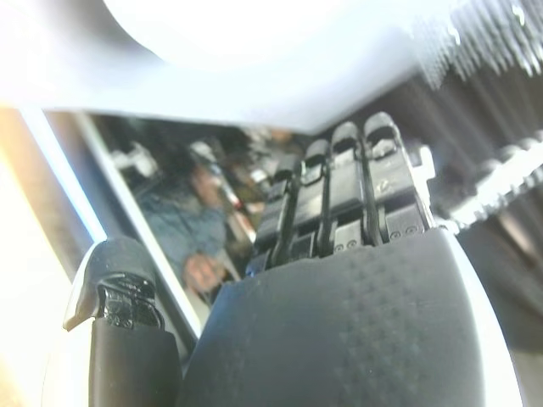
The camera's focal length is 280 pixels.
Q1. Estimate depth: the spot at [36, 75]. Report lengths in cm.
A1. Depth: 19.7 centimeters.

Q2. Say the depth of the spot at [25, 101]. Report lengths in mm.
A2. Maybe 213 millimeters.

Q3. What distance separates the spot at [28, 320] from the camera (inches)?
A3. Roughly 14.5 inches from the viewpoint.

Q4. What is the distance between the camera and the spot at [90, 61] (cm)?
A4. 21.3 centimeters or so.

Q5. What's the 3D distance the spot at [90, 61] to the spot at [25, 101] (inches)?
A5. About 2.4 inches.

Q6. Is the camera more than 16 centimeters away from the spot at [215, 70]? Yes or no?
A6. Yes

